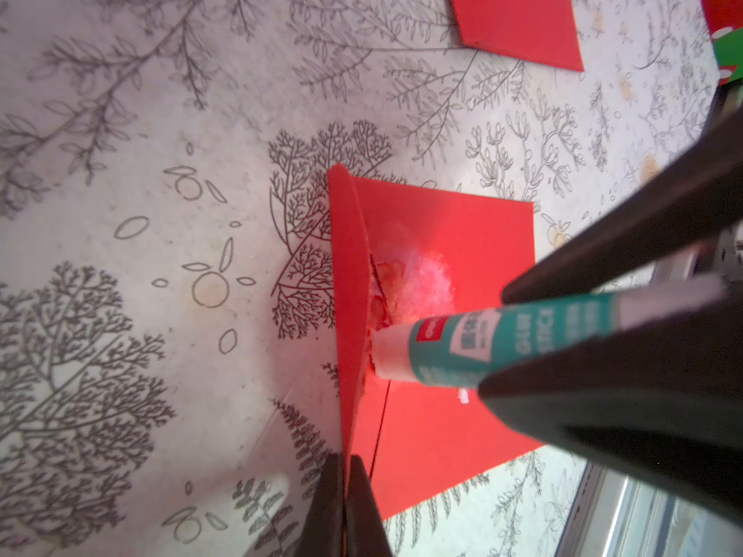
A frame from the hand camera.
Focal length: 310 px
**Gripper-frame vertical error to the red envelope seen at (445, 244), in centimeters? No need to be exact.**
up 5 centimeters

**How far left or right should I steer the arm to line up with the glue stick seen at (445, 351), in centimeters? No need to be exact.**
right 2 centimeters

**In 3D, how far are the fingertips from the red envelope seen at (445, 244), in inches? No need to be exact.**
3 inches

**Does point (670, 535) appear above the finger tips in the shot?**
no

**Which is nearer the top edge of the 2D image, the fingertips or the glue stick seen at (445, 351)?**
the glue stick seen at (445, 351)

